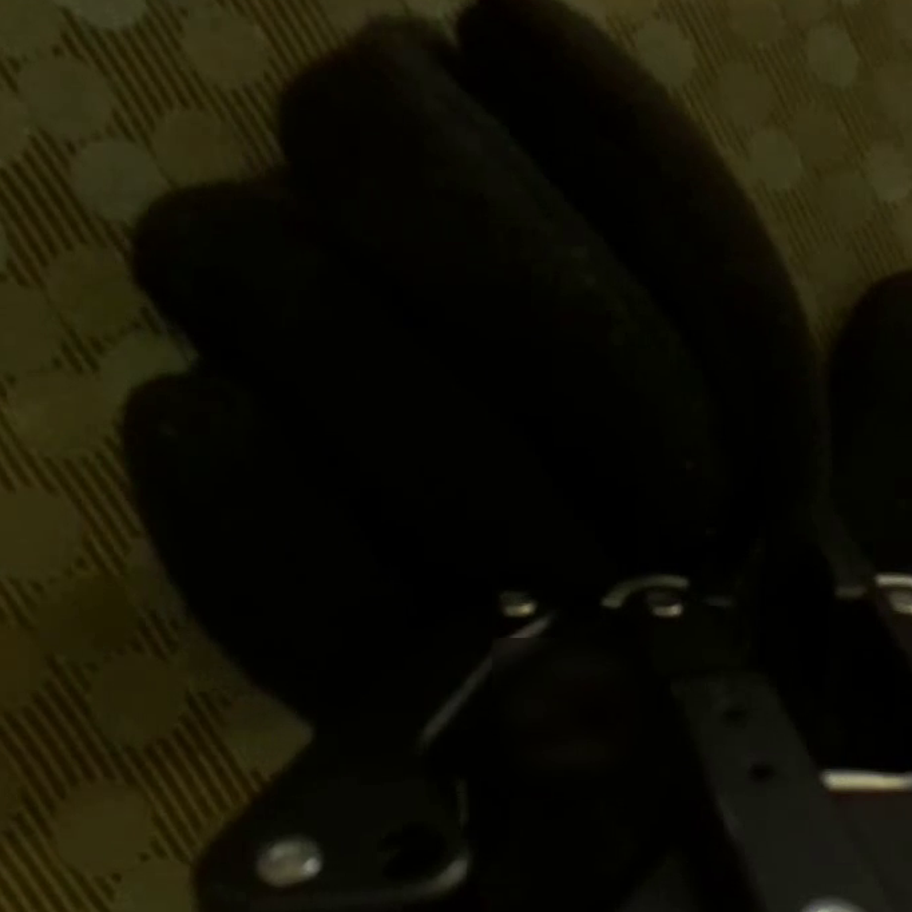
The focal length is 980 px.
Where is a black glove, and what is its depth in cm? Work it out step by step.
Position in the image: (496, 408)
Opposite edges: (126, 459), (782, 262)
Span in the image = sqrt((782 - 126)^2 + (459 - 262)^2) = 685 px
Real span: about 10.2 cm
Distance = focal length * real span / span in the image = 980 * 10.2 / 685 = 14.6 cm
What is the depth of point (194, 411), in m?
0.140
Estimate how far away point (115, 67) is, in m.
0.162
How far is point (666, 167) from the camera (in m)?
0.149
